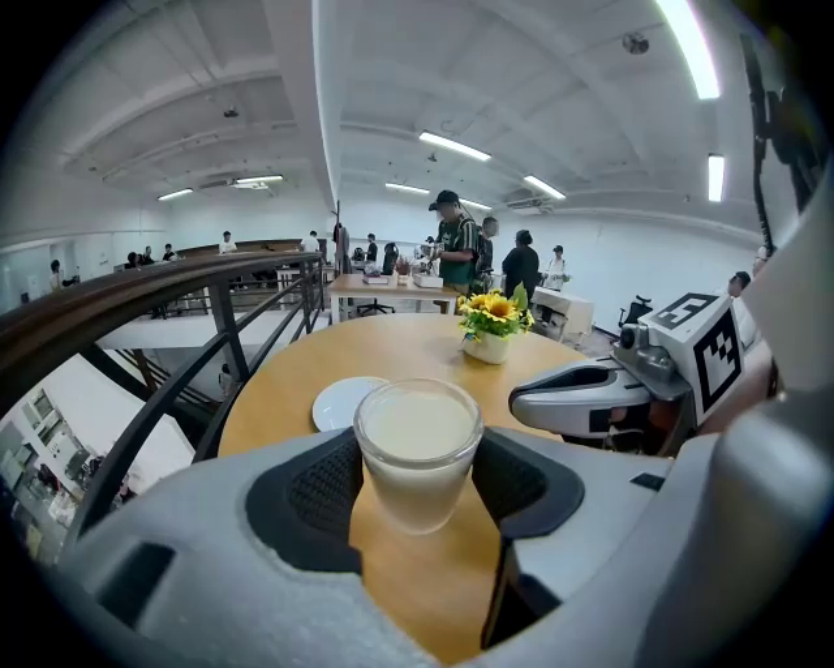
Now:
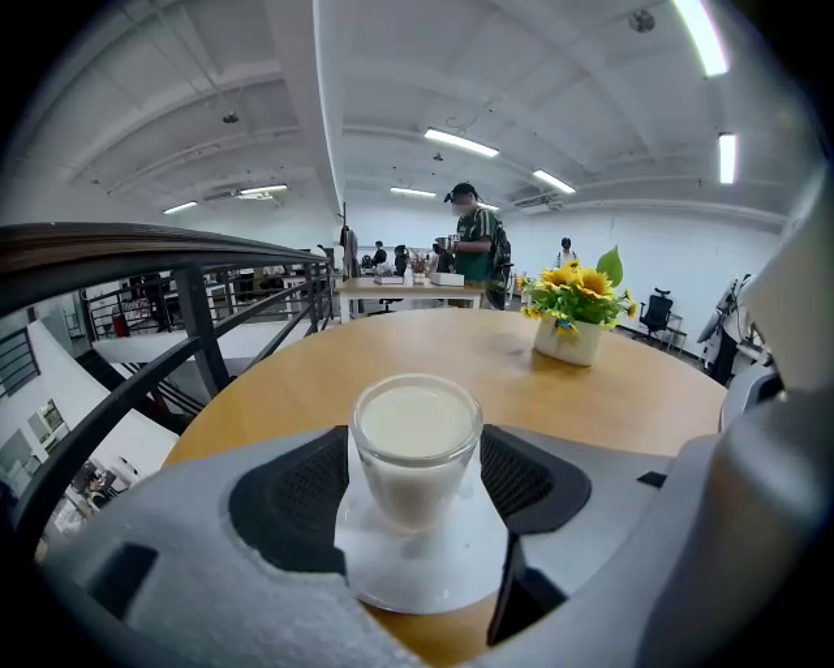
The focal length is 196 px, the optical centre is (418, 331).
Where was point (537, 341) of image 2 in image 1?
[464, 344]
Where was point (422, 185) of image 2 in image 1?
[417, 182]
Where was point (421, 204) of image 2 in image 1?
[415, 200]
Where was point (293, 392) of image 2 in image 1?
[305, 368]
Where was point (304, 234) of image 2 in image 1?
[298, 222]
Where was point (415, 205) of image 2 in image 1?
[408, 201]
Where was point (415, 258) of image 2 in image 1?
[400, 262]
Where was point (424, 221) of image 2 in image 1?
[416, 216]
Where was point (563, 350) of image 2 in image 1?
[479, 352]
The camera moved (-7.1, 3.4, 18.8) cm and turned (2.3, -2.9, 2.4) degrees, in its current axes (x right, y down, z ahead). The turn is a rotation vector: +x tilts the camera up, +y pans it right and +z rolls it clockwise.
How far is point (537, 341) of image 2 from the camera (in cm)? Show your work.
In image 1: (464, 344)
Lens distortion: too large to triangulate
Depth by eye ≈ 34.9 cm
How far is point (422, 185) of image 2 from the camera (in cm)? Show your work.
In image 1: (417, 182)
Lens distortion: too large to triangulate
Depth by eye ≈ 497.1 cm
